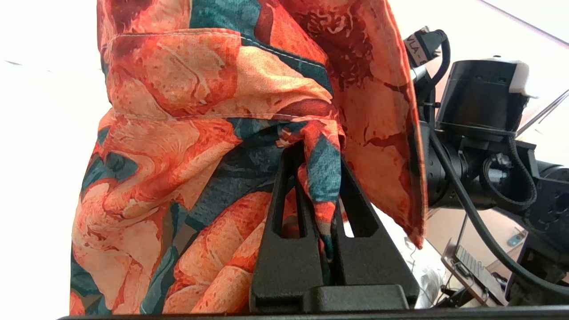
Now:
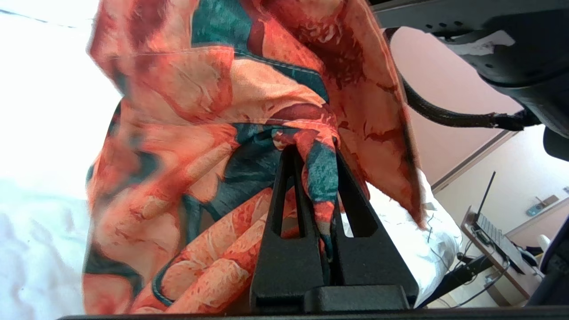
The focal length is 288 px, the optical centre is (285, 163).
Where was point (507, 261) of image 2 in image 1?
[486, 293]
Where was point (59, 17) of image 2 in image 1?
[60, 62]
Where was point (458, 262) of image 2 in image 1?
[441, 295]
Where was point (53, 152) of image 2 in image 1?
[49, 192]
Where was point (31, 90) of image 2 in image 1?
[30, 132]
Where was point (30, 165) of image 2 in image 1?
[27, 205]
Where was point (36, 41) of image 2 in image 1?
[37, 85]
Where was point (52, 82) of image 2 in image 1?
[50, 124]
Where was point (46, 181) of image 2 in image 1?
[41, 221]
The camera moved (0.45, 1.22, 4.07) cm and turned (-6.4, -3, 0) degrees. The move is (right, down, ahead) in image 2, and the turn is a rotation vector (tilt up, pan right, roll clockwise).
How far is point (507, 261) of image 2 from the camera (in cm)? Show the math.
Same point in image 1: (486, 293)
Lens distortion: small
Without the rotation = (486, 293) rotated by (6.4, 3, 0) degrees = (500, 260)
Shift in x = 500 - 507 = -7 px, too small to triangulate
Depth by eye: about 103.1 cm
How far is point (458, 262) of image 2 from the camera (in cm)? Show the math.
Same point in image 1: (441, 295)
Lens distortion: small
Without the rotation = (441, 295) rotated by (6.4, 3, 0) degrees = (454, 261)
Shift in x = 454 - 458 = -4 px, too small to triangulate
Depth by eye: about 129.0 cm
